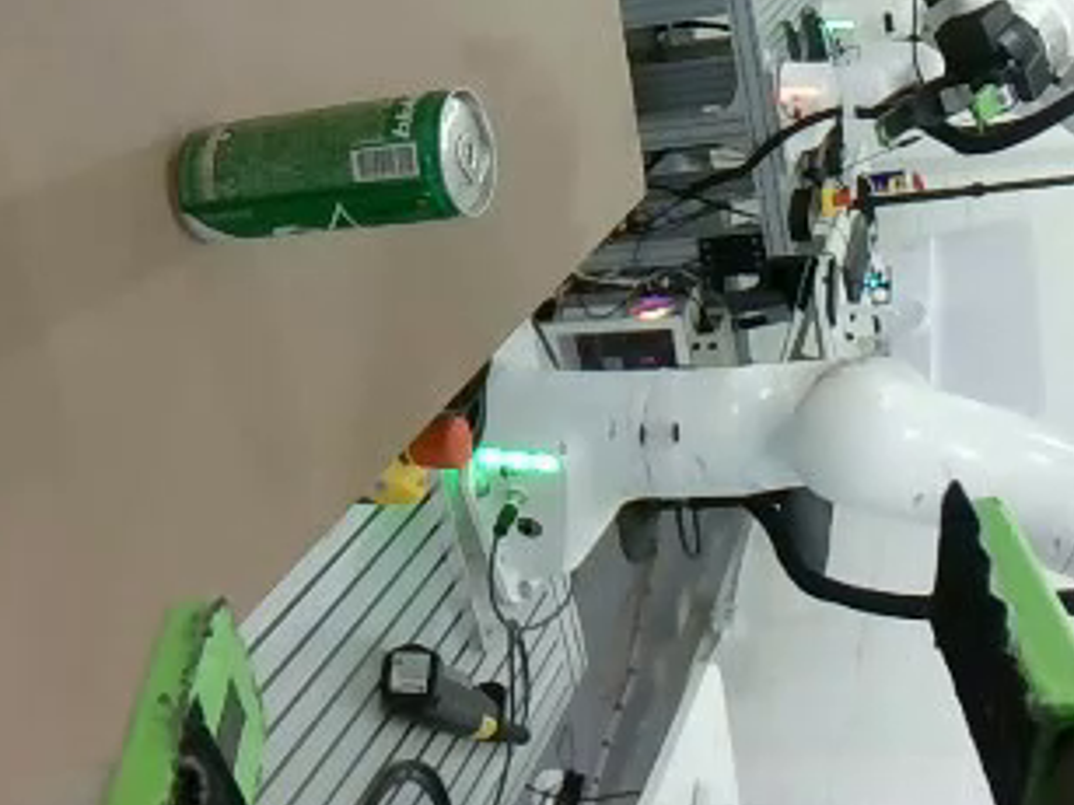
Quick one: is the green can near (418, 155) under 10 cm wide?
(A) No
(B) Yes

B

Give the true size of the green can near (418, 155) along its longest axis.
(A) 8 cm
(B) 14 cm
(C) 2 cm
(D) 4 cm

B

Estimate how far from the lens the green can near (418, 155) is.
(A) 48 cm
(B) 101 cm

A

